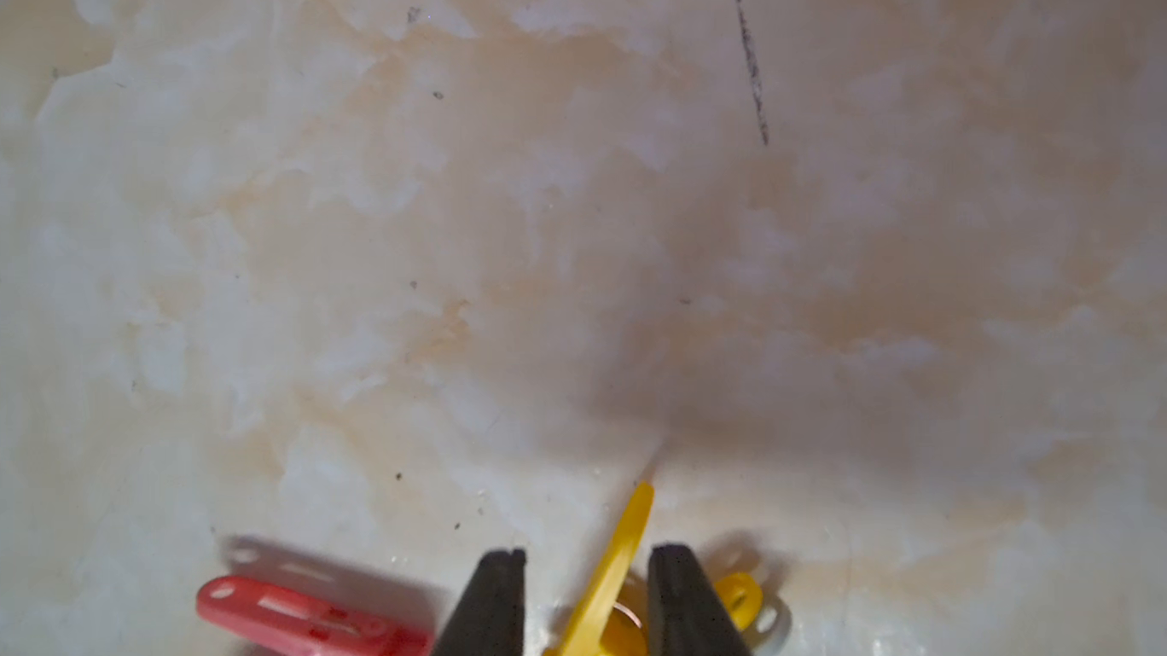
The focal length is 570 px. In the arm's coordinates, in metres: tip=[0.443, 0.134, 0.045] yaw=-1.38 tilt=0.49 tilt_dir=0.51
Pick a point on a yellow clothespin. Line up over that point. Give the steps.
Yellow clothespin: at (598, 649)
Where the gripper would land: (621, 533)
Error right in the picture: about -0.005 m
Error up in the picture: about -0.021 m
Picture right, in the arm's axes = (cos(yaw), sin(yaw)) = (cos(-1.38), sin(-1.38)) = (0.190, -0.982)
Picture up, in the arm's axes = (-sin(yaw), cos(yaw)) = (0.982, 0.190)
Move = error right * picture right + error up * picture up = -0.005 * (0.190, -0.982) + (-0.021) * (0.982, 0.190) = (-0.022, 0.001) m
New position = tip + move = (0.443, 0.134) + (-0.022, 0.001) = (0.421, 0.135) m
Distance to move = sqrt((-0.022)^2 + 0.001^2) = 0.022 m
Lined up before the move (within 0.02 m)? 0.022 >= 0.02, so no
